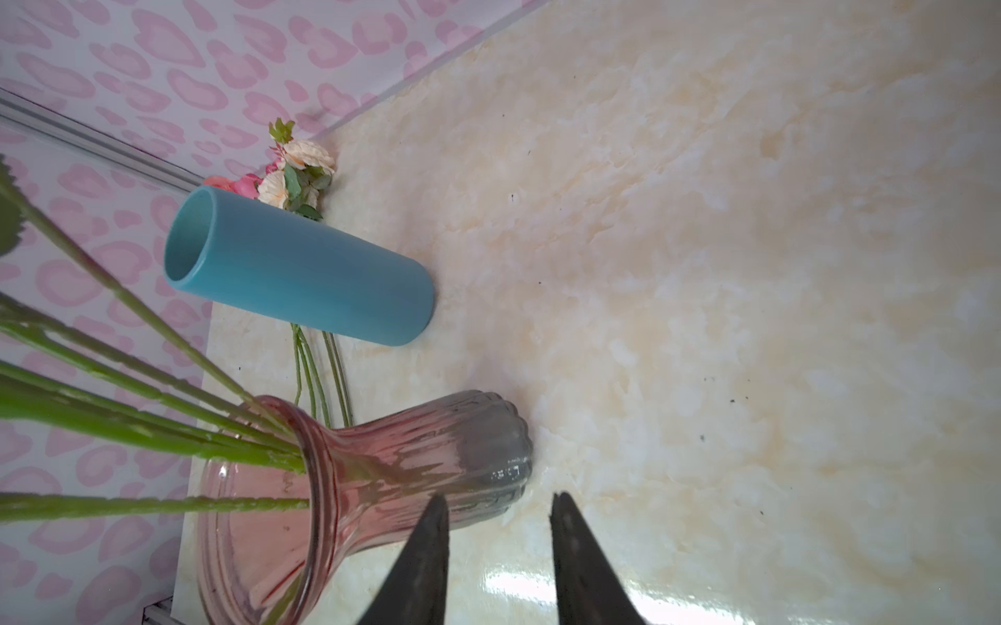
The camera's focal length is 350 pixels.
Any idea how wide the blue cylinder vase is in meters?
~0.079 meters.
